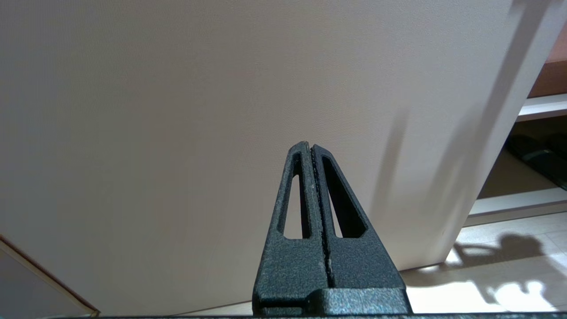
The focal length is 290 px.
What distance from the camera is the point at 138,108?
0.400 meters

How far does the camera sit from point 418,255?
0.784 metres

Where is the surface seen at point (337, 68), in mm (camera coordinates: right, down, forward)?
(76, -133, 402)

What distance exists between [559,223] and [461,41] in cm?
86.1

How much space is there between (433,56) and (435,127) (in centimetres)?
13.4

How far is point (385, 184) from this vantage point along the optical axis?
0.573 m

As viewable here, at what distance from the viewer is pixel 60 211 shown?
50.5 centimetres

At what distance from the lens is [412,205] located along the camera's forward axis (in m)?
0.633

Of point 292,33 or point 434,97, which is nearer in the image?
point 292,33

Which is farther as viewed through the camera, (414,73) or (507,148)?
(507,148)

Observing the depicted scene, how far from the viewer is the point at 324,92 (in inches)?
16.65

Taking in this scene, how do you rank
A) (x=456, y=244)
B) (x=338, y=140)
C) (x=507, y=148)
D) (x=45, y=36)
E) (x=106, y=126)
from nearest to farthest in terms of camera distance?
(x=45, y=36), (x=106, y=126), (x=338, y=140), (x=456, y=244), (x=507, y=148)

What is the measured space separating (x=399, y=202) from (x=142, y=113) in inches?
20.51

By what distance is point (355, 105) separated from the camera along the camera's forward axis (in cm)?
44.4

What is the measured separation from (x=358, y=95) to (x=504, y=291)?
0.741 meters

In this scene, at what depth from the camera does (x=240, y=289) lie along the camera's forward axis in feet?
2.481

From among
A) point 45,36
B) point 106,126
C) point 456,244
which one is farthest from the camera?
point 456,244

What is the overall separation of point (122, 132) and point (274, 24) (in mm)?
267

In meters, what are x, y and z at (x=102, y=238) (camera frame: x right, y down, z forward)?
(-0.355, 0.147, 0.562)

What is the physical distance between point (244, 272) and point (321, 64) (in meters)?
0.532

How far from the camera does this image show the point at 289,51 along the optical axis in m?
0.377

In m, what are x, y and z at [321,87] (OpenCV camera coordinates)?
(0.056, -0.110, 0.417)

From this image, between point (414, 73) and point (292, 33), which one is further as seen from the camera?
point (414, 73)
